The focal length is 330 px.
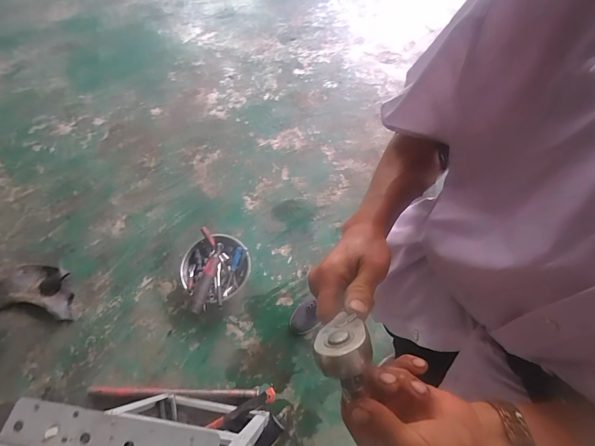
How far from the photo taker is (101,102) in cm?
165.5

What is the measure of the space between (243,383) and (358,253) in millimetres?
1068

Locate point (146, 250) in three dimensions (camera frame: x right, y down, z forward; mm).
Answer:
(-664, 122, 1436)

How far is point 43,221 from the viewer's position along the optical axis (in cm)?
144.4

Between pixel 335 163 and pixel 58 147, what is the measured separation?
1286 mm

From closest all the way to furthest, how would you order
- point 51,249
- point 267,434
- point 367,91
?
point 267,434 → point 51,249 → point 367,91

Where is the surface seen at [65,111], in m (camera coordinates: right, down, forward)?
(-1.206, -0.581, 1.698)

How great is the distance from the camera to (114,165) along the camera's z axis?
5.112ft

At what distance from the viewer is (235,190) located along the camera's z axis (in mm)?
1502

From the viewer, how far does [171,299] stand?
127.5 cm

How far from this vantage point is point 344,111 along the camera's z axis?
1670 mm

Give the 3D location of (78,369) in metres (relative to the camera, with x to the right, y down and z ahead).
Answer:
(-0.798, 0.533, 1.188)

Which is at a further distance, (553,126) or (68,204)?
(68,204)

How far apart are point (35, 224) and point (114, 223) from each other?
13.93 inches

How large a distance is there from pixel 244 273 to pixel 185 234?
346 mm

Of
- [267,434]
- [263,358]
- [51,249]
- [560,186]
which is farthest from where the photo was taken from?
[51,249]

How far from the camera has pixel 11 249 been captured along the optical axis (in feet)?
4.531

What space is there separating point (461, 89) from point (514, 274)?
0.157 metres

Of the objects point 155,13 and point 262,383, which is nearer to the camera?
point 262,383

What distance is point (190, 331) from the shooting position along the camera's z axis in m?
1.244

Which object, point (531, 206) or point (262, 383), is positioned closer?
point (531, 206)

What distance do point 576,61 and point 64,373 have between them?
5.118 ft

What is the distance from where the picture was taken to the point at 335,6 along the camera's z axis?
6.746 feet
